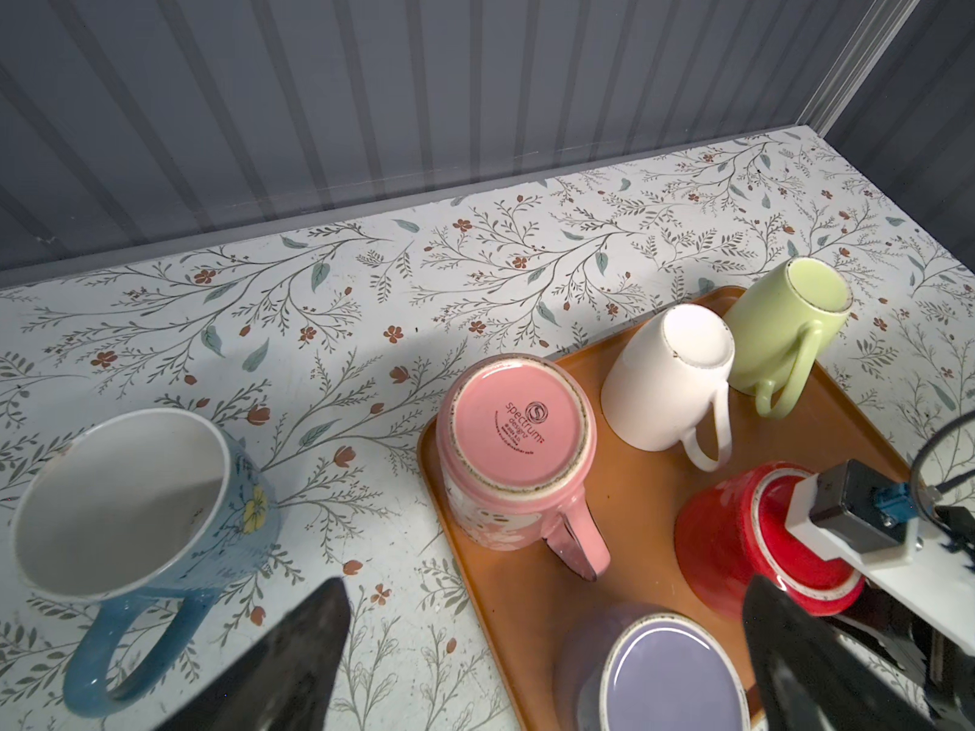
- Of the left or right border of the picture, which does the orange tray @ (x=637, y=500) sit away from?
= left
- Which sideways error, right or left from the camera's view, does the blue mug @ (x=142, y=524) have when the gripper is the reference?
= left
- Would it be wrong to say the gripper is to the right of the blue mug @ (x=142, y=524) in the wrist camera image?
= no
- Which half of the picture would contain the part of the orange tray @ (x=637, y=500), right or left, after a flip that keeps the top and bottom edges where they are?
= left
